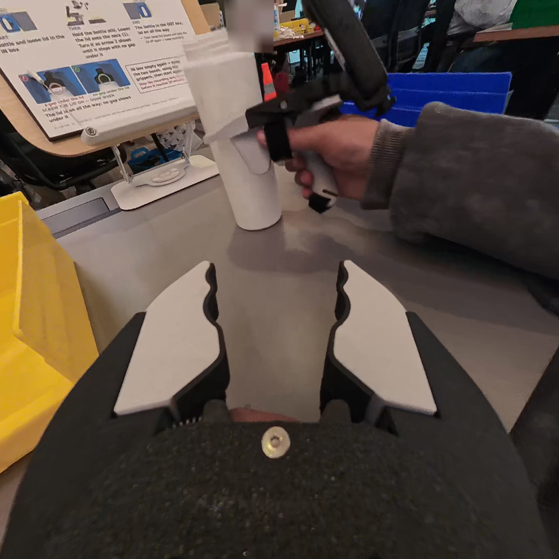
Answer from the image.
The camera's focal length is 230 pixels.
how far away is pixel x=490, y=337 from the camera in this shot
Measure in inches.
7.6 in
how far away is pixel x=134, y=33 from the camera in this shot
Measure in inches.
14.3 in
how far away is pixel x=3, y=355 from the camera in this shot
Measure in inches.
9.8 in
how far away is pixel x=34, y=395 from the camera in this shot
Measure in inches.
8.3 in
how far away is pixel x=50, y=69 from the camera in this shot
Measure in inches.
12.7 in
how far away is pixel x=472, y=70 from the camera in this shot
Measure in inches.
54.0 in
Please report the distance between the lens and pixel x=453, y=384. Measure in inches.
2.5 in
